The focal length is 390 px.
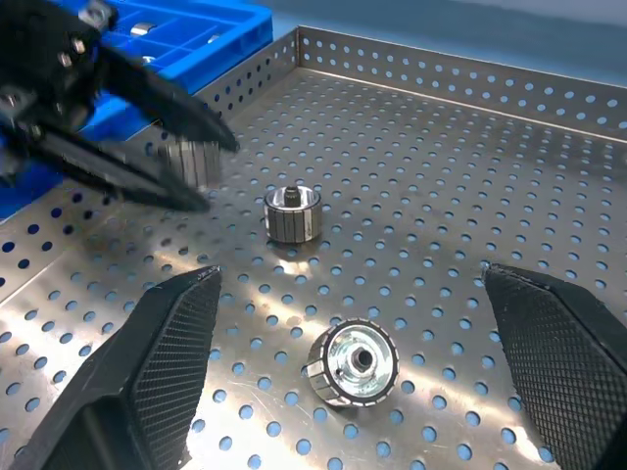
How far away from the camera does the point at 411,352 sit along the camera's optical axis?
0.207m

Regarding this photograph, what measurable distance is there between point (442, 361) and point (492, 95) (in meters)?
0.287

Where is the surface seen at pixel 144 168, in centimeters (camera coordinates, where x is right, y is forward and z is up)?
(-7.7, 18.1, 3.1)

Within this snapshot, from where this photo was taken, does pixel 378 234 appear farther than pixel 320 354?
Yes

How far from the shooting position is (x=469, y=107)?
389 millimetres

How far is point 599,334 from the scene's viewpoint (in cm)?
6.4

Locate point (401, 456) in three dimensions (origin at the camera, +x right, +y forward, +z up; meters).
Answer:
(0.041, 0.172, -0.100)

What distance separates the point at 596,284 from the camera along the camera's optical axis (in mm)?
238

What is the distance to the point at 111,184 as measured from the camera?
7.22 inches

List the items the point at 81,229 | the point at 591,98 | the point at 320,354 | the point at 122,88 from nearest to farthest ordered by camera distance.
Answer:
the point at 320,354 → the point at 122,88 → the point at 81,229 → the point at 591,98

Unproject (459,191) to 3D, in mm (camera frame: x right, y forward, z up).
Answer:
(117, 299, 34)

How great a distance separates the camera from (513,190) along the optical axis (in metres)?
0.298

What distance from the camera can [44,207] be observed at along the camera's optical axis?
229 mm

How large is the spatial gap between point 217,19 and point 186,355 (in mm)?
436

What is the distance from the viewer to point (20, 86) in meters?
0.163

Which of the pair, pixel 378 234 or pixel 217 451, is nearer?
pixel 217 451

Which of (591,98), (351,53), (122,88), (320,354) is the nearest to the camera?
(320,354)

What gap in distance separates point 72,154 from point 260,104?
0.837ft

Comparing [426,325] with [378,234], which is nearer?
[426,325]

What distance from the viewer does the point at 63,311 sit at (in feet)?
0.742

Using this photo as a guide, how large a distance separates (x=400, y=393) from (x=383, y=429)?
20mm

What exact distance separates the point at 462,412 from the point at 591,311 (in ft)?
0.451

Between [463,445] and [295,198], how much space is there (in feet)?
0.528
